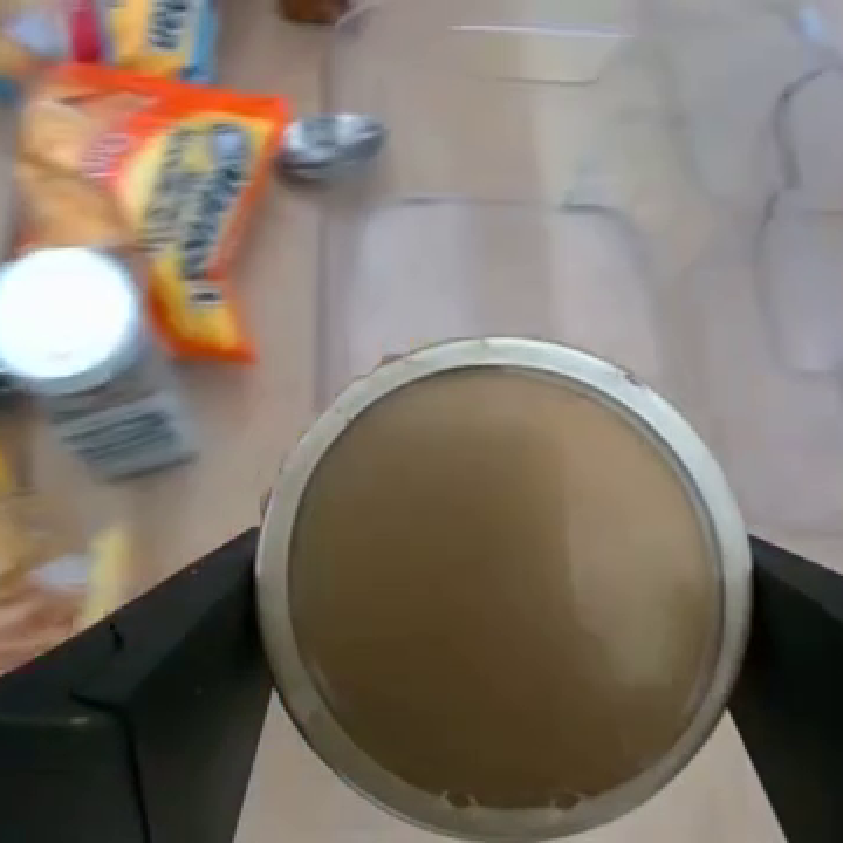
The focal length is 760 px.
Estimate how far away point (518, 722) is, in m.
0.086
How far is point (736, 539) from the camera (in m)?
0.088
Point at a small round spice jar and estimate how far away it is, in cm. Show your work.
Location: (497, 584)
Edge pixels: (258, 590), (750, 590)
Size in the image = 750 - 258 = 492 px
Physical size ≈ 5.7 cm
Distance from the camera = focal length · physical size / size in the image = 760 · 5.7 / 492 = 8.8 cm
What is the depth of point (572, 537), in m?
0.088
